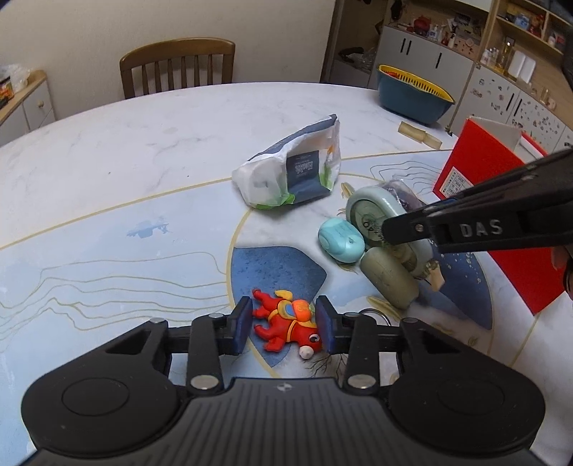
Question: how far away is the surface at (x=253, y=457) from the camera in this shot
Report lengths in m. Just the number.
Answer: 0.037

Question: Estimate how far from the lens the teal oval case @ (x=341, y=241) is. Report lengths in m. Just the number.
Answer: 0.197

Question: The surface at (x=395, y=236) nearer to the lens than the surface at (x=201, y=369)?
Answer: No

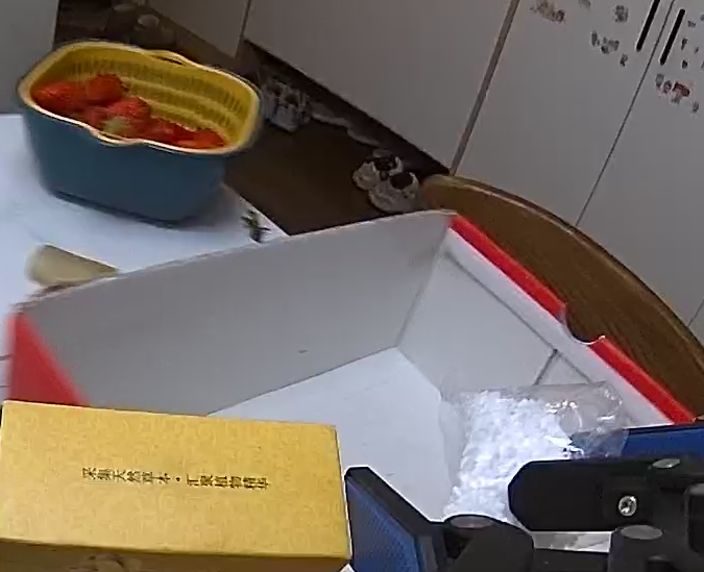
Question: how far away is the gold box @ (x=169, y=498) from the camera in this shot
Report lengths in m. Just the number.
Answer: 0.134

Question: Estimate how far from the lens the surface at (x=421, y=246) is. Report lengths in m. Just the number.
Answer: 0.477

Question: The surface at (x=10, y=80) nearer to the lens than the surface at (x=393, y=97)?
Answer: Yes

